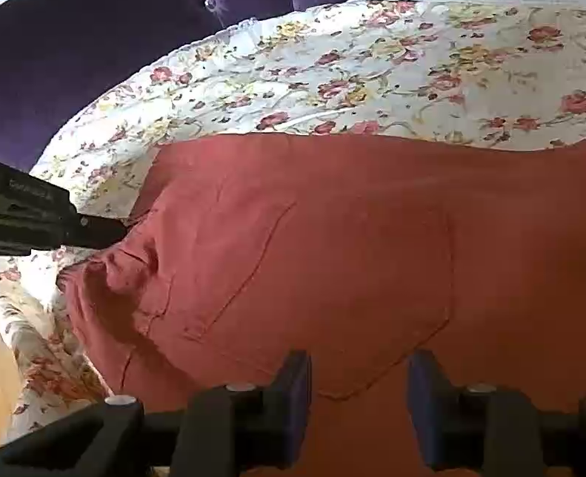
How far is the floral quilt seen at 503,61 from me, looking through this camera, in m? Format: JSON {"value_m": 0.368}
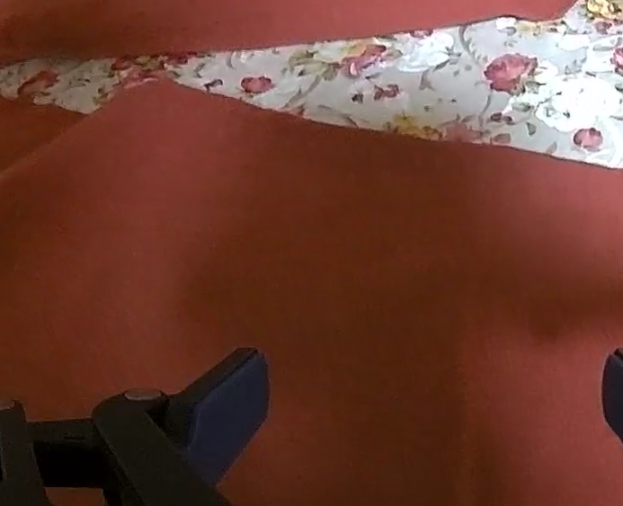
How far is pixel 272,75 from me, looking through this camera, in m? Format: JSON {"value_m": 0.313}
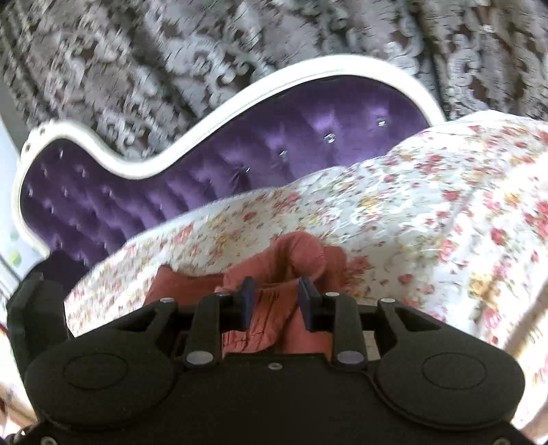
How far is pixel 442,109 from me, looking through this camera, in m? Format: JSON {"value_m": 0.411}
